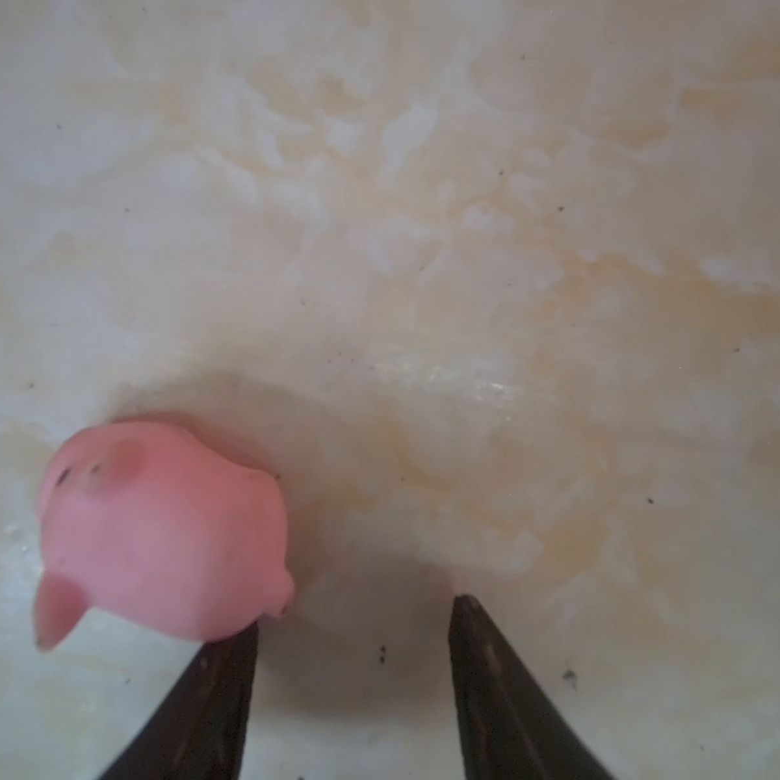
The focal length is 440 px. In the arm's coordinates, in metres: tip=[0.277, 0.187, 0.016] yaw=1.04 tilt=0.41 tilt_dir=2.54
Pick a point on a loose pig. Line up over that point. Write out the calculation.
Loose pig: at (162, 533)
Where the gripper would land: (347, 606)
Offset right in the picture ≈ -0.032 m
Offset up in the picture ≈ 0.025 m
Picture right, in the arm's axes = (cos(yaw), sin(yaw)) = (cos(1.04), sin(1.04)) = (0.506, 0.862)
Picture up, in the arm's axes = (-sin(yaw), cos(yaw)) = (-0.862, 0.506)
Move = offset right * picture right + offset up * picture up = -0.032 * (0.506, 0.862) + 0.025 * (-0.862, 0.506) = (-0.038, -0.015) m
Target = tip + move = (0.277, 0.187) + (-0.038, -0.015) = (0.239, 0.172) m
Length of the move = sqrt((-0.038)^2 + (-0.015)^2) = 0.041 m
Lined up to begin with (within 0.02 m)? 0.041 >= 0.02, so no
